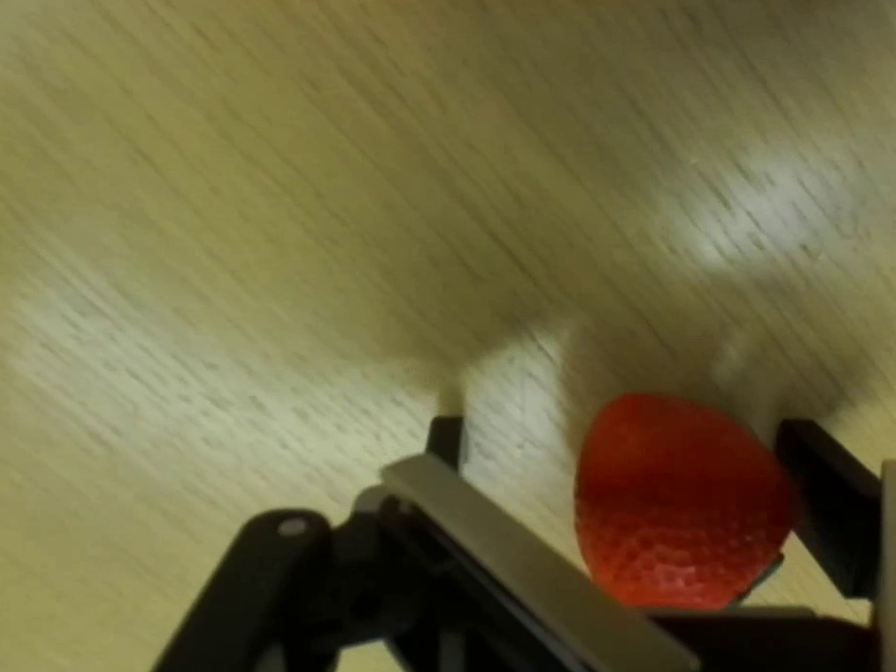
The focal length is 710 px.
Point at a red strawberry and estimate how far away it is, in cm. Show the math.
Pixel: (684, 489)
Edges: (575, 495), (793, 512)
Apparent size = sqrt((793 - 575)^2 + (512 - 495)^2) = 219 px
Actual size ≈ 4.3 cm
Distance = focal length * actual size / apparent size = 710 * 4.3 / 219 = 13.9 cm
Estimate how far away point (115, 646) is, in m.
0.203
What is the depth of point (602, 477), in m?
0.149
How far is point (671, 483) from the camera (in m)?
0.140
